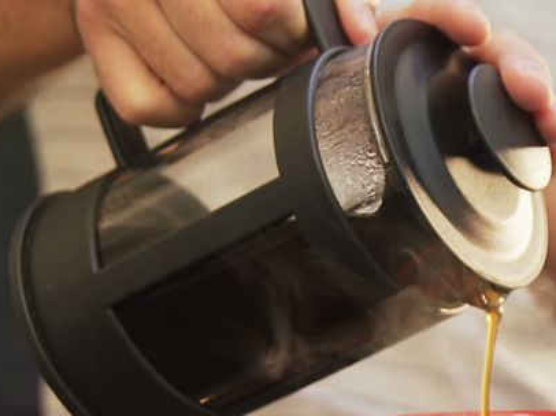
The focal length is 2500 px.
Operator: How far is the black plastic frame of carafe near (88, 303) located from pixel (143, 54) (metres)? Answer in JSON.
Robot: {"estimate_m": 0.095}
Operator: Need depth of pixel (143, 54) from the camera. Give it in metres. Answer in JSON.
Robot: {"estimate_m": 0.918}
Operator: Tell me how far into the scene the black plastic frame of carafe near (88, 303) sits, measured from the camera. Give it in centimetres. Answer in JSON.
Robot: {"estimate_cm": 90.8}
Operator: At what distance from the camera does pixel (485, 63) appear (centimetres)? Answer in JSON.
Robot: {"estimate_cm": 87.4}
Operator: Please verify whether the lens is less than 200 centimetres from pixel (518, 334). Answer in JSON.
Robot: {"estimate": true}
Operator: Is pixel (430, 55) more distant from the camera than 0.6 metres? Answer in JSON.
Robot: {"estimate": true}
